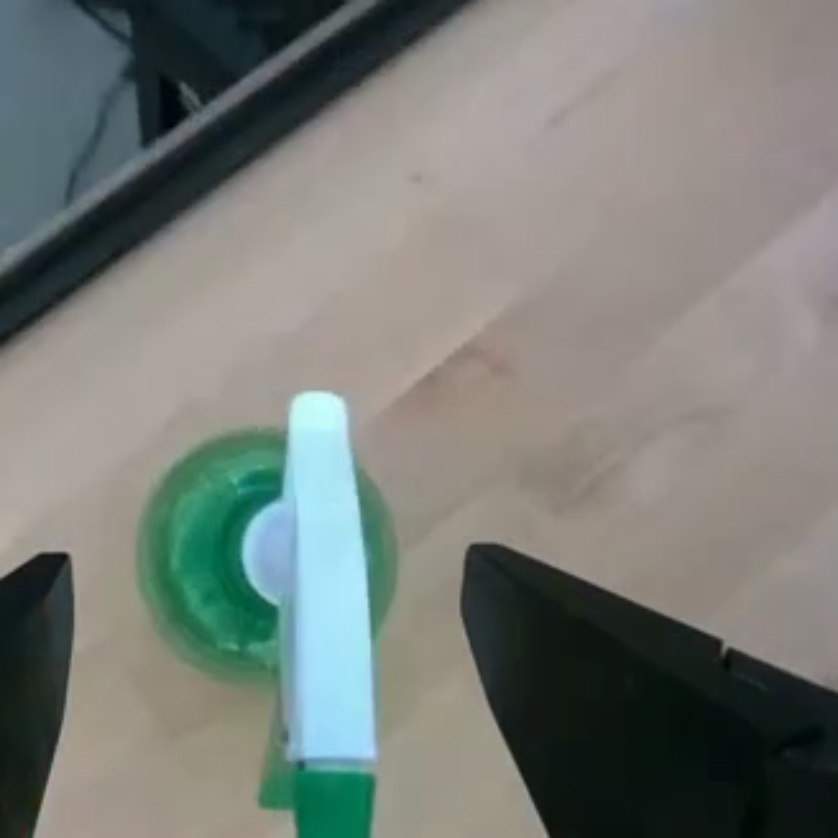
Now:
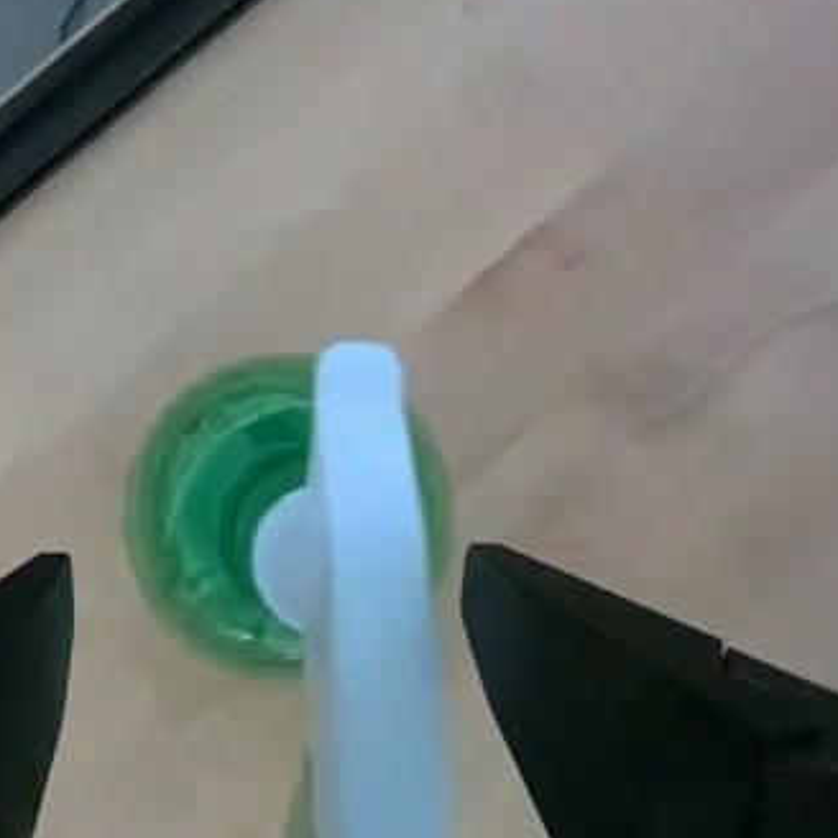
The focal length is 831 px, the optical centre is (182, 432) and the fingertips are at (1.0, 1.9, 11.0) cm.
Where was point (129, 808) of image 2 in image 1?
[127, 815]
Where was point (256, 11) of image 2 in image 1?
[245, 177]
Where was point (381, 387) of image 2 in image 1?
[338, 424]
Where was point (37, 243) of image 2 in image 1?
[67, 342]
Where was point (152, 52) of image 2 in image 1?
[163, 202]
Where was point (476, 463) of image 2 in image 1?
[420, 530]
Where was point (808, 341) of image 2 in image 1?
[685, 442]
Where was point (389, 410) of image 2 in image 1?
[343, 443]
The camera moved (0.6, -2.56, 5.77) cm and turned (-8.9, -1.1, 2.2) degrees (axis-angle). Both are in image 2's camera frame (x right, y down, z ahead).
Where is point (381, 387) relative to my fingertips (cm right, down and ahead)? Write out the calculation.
Same point in image 1: (338, 424)
Lens distortion: small
With the camera's turn undone = (338, 424) rotated by (8.9, 1.1, -2.2) degrees = (354, 287)
Parallax in y = 287 - 387 = -100 px
Pixels from centre = 287 - 432 = -145 px
Depth = (focal length * move down - pixels from centre * move ahead) / parallax = (831 * (-2.56) - (-145) * 5.77) / (-100) = (-2127.36 - (-836.65)) / (-100) = -1290.71 / (-100) = 12.9 cm
Right of the camera = (x - centre x) * depth / focal length = (381 - 182) * 12.9 / 831 = 3.1 cm
Down from the camera = (y - centre y) * depth / focal length = (387 - 432) * 12.9 / 831 = -0.7 cm
From the fingertips = (right, down, depth) - fingertips = (3.1, -0.7, 12.9) - (1.0, 1.9, 11.0) = (2.1, -2.6, 1.9) cm
If I closed now, would that point be between the fingertips? no
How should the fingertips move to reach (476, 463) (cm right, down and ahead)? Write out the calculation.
Same point in image 1: (420, 530)
Lens distortion: small
With the camera's turn undone = (420, 530) rotated by (8.9, 1.1, -2.2) degrees = (437, 391)
Parallax in y = 391 - 463 = -72 px
Pixels from centre = 391 - 432 = -41 px
Depth = (focal length * move down - pixels from centre * move ahead) / parallax = (831 * (-2.56) - (-41) * 5.77) / (-72) = (-2127.36 - (-236.57)) / (-72) = -1890.79 / (-72) = 26.3 cm
Right of the camera = (x - centre x) * depth / focal length = (476 - 182) * 26.3 / 831 = 9.3 cm
Down from the camera = (y - centre y) * depth / focal length = (463 - 432) * 26.3 / 831 = 1.0 cm
From the fingertips = (right, down, depth) - fingertips = (9.3, 1.0, 26.3) - (1.0, 1.9, 11.0) = (8.3, -0.9, 15.3) cm
If I closed now, would that point be between the fingertips? no
